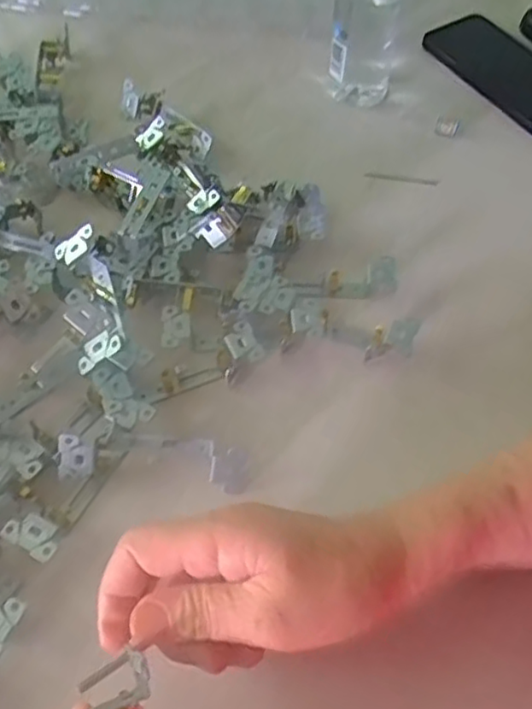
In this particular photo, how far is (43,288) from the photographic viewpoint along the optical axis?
0.45 m

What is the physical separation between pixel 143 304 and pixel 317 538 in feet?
0.79

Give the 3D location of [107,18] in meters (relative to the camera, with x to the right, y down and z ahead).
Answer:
(-0.152, -0.323, 0.637)

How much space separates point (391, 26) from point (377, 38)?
1.8 cm

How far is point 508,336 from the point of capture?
1.520 feet

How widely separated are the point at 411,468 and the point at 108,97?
432 millimetres

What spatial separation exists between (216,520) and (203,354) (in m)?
0.17

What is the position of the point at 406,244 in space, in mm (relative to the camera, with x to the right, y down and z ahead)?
(111, -86, 507)

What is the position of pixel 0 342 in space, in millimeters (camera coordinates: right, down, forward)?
(-178, -8, 444)

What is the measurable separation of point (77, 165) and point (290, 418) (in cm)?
27.0

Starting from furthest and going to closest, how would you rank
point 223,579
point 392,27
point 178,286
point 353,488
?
point 392,27 → point 178,286 → point 353,488 → point 223,579

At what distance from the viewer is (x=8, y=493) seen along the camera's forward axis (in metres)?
0.38

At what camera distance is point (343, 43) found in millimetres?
539

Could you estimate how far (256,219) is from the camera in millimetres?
485

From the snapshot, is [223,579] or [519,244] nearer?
[223,579]

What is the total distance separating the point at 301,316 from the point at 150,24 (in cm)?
37.7

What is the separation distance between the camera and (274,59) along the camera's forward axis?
24.41 inches

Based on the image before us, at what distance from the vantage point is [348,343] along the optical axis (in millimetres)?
453

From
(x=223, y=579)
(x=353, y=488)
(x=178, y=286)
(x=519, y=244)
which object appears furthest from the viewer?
(x=519, y=244)

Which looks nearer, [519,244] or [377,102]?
[519,244]

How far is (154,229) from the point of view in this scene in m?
0.47

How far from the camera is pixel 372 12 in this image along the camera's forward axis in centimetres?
53.7

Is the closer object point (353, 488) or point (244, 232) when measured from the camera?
point (353, 488)
